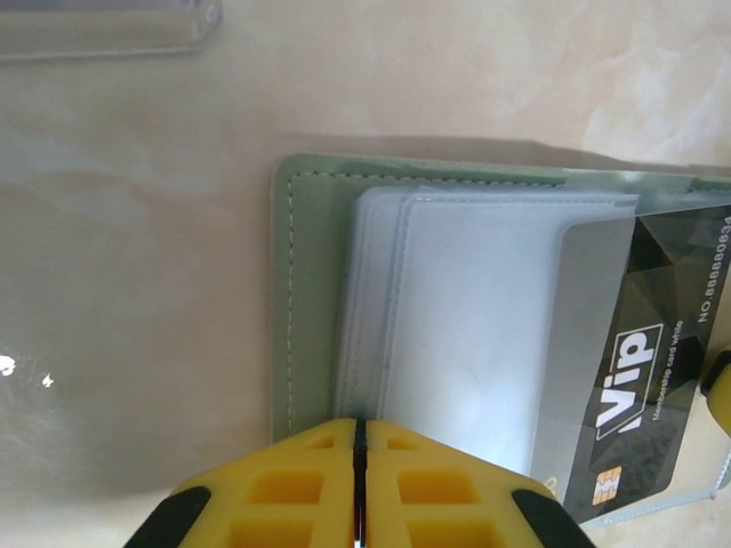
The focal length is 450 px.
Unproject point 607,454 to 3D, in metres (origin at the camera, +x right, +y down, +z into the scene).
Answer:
(0.065, 0.046, 0.115)

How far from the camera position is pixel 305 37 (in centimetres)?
7.2

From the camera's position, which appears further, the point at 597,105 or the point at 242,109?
the point at 597,105

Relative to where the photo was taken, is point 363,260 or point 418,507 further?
point 363,260

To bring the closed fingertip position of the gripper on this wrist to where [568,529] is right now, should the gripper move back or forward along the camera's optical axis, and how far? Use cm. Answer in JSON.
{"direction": "back", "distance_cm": 3.8}

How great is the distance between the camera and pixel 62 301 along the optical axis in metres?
0.072

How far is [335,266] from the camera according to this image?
0.274 ft

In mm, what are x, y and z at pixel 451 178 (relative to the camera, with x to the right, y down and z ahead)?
(18, -19, 87)

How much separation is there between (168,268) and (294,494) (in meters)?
0.043

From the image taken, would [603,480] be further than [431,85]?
Yes

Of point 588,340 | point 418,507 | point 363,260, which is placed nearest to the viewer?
point 418,507

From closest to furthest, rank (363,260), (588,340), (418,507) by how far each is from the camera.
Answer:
(418,507)
(363,260)
(588,340)

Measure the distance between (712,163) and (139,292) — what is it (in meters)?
0.135

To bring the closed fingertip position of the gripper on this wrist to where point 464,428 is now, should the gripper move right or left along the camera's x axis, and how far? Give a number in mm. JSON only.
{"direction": "right", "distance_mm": 22}

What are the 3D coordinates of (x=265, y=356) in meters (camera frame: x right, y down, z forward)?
(-0.018, 0.015, 0.087)

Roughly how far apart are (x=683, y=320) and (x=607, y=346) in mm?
23

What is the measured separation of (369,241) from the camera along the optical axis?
79mm

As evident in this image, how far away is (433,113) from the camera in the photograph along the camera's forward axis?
3.27 inches

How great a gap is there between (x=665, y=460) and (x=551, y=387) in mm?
56

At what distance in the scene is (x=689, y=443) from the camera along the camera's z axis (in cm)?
12.7

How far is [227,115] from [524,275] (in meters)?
0.063

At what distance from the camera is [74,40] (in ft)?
0.204

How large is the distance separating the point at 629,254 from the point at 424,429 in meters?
0.058

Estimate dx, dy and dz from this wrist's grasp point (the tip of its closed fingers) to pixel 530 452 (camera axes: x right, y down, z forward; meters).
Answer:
(0.040, 0.007, 0.012)

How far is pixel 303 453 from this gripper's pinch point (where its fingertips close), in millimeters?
22

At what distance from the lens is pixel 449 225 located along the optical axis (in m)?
0.082

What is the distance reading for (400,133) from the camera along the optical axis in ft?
0.269
